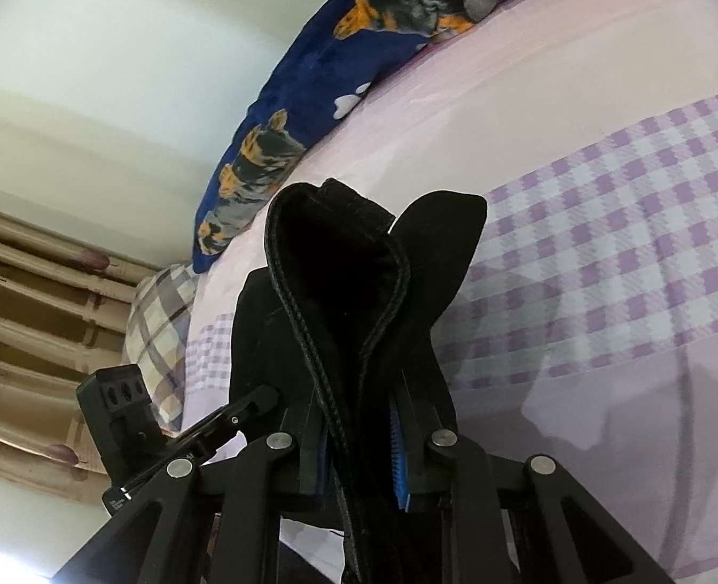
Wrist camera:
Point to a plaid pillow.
(161, 325)
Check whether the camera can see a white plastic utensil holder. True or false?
False
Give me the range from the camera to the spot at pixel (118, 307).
Approximately 1053 millimetres
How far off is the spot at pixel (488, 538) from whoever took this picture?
Approximately 47 millimetres
